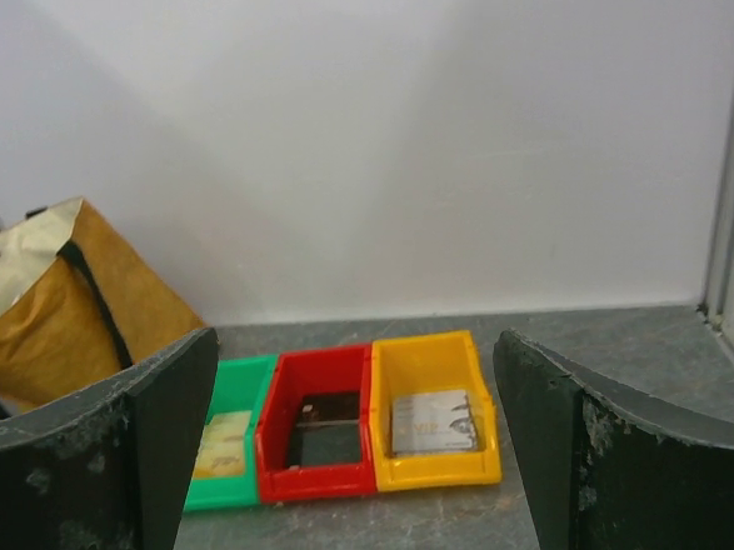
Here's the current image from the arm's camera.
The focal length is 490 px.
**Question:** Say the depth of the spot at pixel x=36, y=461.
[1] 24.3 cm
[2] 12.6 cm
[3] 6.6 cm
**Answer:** 3

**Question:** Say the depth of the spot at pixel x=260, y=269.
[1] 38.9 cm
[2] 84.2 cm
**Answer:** 2

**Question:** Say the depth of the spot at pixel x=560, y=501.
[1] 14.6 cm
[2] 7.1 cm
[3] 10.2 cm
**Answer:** 3

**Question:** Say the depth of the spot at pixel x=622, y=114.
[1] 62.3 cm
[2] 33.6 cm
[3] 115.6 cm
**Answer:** 1

